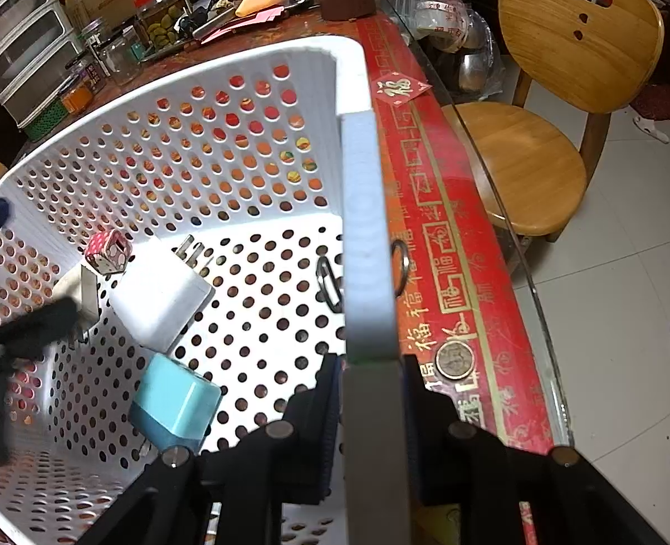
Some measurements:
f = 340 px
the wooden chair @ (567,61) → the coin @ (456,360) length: 87.1cm
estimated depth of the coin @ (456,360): 18.0cm
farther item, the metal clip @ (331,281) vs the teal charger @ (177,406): The metal clip
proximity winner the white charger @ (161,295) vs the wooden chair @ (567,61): The white charger
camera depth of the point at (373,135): 10.0cm
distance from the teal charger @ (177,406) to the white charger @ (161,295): 7.6cm
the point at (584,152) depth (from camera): 65.7cm
